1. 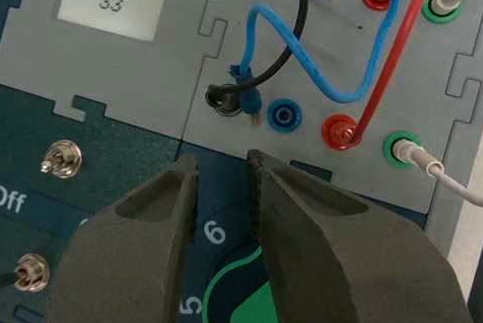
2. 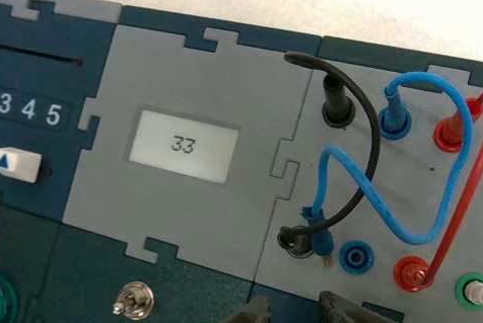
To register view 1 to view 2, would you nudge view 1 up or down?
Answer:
down
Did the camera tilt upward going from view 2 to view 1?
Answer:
no
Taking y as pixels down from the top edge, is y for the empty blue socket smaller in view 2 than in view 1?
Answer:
no
